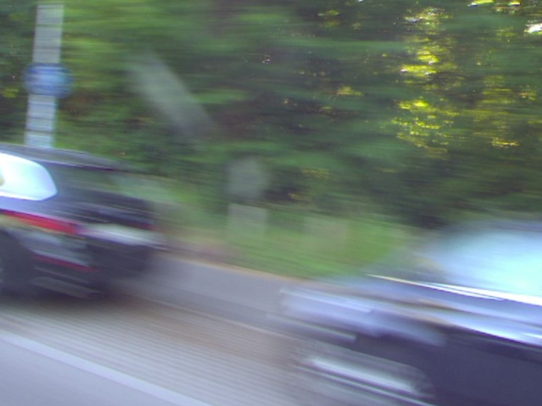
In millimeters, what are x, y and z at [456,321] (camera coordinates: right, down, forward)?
(1105, 677, 4307)

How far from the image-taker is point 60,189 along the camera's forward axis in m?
6.96

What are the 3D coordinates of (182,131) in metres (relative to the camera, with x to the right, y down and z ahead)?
(-2.64, -2.11, 22.74)

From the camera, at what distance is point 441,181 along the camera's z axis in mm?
18965

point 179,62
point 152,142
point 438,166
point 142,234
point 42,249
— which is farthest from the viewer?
point 152,142

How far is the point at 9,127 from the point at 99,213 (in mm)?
26622

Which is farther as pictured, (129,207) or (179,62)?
(179,62)

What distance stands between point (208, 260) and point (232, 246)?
0.50m

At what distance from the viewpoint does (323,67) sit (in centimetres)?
1295

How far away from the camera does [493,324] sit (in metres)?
4.18

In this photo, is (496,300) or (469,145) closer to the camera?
(496,300)

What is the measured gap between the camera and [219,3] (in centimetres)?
1297

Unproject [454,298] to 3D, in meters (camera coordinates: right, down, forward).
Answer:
(1.09, 0.55, 4.32)

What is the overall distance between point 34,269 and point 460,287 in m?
3.88

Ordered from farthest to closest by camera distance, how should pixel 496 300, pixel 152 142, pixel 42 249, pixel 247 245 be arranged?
1. pixel 152 142
2. pixel 247 245
3. pixel 42 249
4. pixel 496 300

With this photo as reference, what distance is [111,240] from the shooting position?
698cm

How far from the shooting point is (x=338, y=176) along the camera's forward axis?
11921mm

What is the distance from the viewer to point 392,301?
464 cm

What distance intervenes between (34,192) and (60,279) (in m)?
0.85

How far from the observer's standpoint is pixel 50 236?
6555 millimetres

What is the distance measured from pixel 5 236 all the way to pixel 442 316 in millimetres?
4159

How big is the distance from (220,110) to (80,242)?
564cm

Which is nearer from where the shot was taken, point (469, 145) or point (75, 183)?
point (75, 183)
